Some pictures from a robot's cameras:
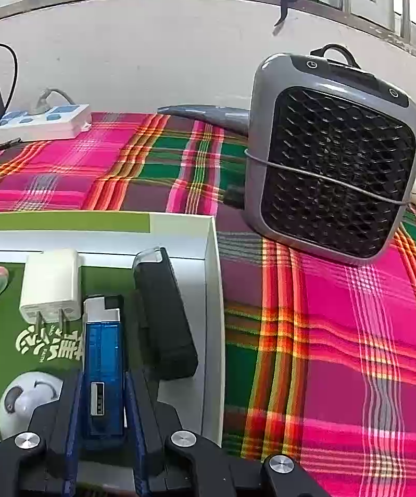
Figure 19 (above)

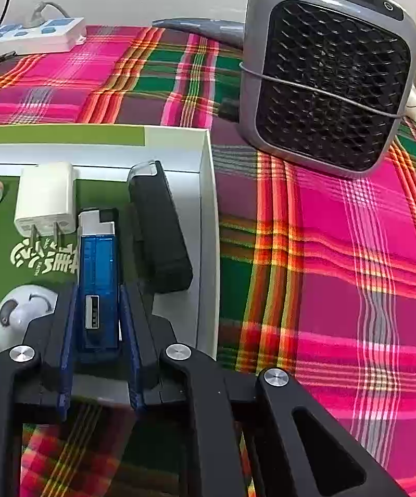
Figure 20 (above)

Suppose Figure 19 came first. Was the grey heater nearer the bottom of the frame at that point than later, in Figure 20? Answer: yes
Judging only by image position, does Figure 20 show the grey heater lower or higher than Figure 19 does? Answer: higher
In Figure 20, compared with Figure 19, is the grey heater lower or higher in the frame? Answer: higher
